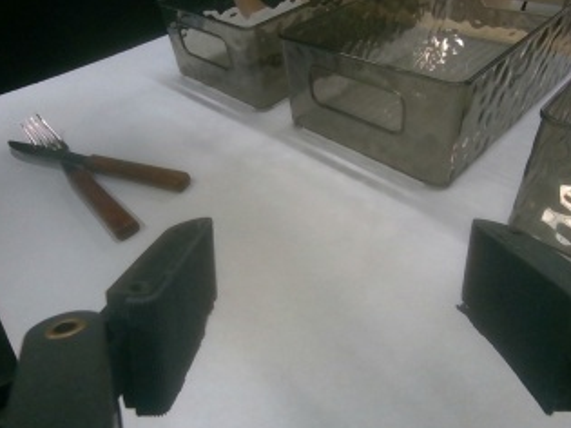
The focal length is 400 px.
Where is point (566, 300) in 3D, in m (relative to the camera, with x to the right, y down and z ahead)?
(0.049, 0.015, 0.066)

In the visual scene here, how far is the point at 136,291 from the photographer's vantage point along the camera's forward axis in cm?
6.7

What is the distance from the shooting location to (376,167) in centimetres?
28.7

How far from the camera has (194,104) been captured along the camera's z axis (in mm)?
398

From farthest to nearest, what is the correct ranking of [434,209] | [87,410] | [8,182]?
[8,182], [434,209], [87,410]

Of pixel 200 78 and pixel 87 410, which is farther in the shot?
pixel 200 78

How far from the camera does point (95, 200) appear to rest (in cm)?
29.2

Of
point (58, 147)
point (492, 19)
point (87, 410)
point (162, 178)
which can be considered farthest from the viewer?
point (492, 19)

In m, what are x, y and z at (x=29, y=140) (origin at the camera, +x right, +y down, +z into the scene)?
(-0.242, -0.070, 0.384)

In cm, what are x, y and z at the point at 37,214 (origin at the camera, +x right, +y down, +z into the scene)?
(-18.4, 0.1, 30.1)

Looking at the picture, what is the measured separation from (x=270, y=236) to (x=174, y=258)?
0.176 metres

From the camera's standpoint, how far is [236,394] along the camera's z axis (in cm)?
18.3

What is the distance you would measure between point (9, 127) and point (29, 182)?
116mm

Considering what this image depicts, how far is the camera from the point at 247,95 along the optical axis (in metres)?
0.371

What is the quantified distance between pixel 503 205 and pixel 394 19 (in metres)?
0.235

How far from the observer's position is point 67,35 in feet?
2.525

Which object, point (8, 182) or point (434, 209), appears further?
point (8, 182)

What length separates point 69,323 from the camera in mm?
66

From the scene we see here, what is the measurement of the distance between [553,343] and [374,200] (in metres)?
0.199

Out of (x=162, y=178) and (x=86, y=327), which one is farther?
(x=162, y=178)

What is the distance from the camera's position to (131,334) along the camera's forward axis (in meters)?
0.065

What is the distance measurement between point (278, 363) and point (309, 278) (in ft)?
0.171

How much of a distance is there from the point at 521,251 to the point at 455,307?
0.132 metres
